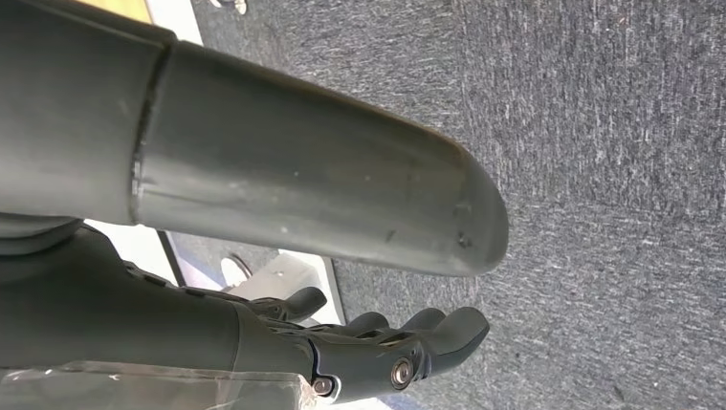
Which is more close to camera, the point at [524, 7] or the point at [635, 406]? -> point at [524, 7]
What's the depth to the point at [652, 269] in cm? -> 63.3
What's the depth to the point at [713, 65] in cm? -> 49.4
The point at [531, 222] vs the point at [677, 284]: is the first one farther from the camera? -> yes
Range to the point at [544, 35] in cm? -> 62.9
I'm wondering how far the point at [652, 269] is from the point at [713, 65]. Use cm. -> 30.7
